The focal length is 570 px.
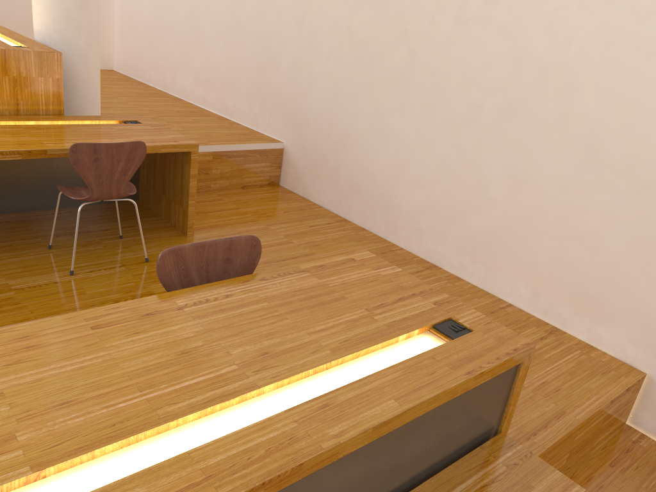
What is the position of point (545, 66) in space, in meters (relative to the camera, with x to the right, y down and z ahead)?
(1.16, -0.96, 3.03)

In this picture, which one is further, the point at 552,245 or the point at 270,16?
the point at 270,16

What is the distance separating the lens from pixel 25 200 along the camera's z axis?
11.8ft

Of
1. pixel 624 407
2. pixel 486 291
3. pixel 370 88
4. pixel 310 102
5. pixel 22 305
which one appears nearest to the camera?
pixel 22 305

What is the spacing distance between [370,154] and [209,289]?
101 inches

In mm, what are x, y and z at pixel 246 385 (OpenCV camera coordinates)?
(-192, 329, 1343)

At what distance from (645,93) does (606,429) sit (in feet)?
5.31

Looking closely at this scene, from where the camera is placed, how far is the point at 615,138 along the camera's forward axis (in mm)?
2812

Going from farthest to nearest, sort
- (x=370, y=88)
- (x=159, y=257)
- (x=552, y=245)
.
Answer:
(x=370, y=88) → (x=552, y=245) → (x=159, y=257)

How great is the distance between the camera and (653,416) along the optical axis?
2877 millimetres

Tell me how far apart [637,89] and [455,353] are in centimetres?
188

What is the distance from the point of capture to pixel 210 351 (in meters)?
1.45

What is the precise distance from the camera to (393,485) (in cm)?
148

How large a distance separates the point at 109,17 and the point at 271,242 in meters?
4.88

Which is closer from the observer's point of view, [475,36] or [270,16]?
[475,36]

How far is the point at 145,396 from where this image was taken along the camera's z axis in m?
1.26

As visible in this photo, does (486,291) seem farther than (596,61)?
Yes

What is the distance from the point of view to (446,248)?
12.1 feet

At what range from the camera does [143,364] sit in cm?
136

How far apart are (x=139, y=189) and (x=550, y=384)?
2975mm

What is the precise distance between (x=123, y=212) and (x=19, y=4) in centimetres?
406

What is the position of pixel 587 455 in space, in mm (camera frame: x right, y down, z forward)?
(1231, 994, 2692)

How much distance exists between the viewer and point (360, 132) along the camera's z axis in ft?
13.6
